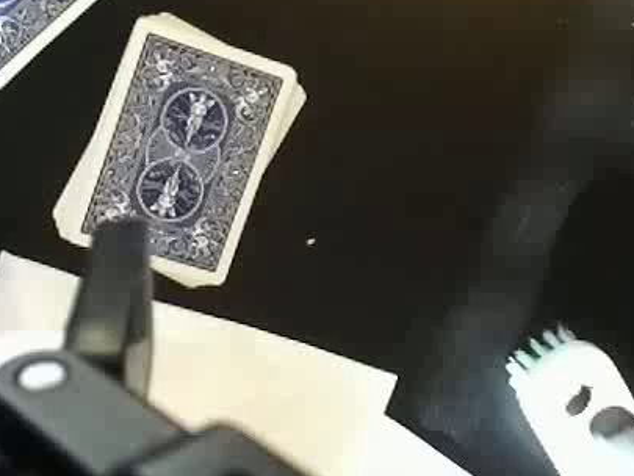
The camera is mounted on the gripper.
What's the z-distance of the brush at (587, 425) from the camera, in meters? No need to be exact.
0.45 meters.

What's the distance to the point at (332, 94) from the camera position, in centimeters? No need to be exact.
44 centimeters.

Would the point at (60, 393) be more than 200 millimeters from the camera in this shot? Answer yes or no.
No.

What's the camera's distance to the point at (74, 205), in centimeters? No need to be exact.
43 centimeters.

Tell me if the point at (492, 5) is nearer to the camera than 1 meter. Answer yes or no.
Yes.

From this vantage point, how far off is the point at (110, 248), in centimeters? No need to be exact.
15 centimeters.

